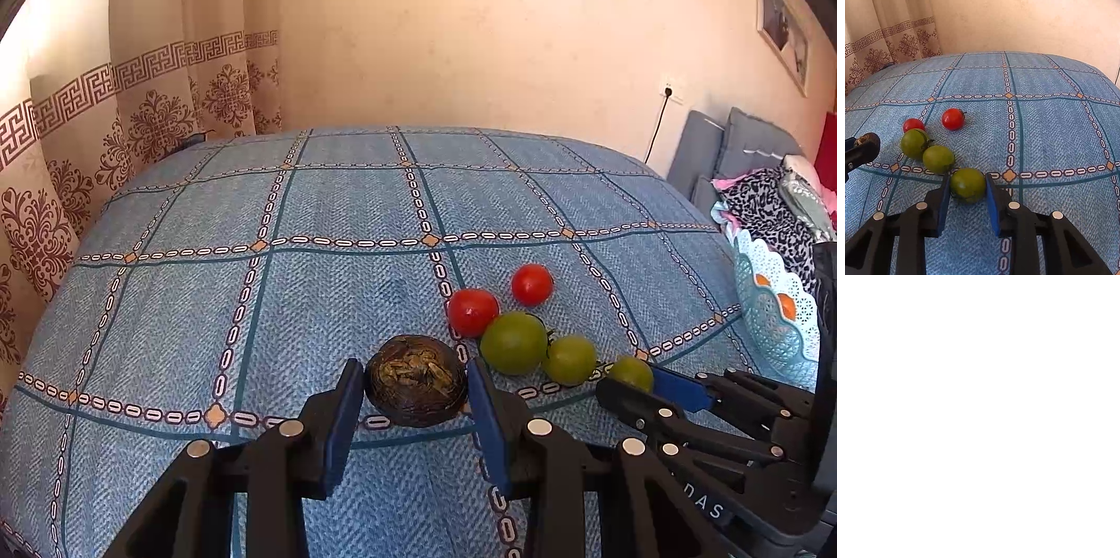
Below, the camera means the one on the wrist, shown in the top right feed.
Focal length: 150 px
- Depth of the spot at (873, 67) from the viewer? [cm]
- Roughly 45.0 centimetres from the viewpoint.
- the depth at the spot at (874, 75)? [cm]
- That's 38.2 centimetres.
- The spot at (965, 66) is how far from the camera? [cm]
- Depth: 30.7 centimetres.
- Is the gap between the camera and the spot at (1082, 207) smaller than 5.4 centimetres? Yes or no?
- No.
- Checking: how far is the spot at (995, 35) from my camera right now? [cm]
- 82.0 centimetres or so.
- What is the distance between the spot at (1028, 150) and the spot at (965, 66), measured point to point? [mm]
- The distance is about 253 millimetres.
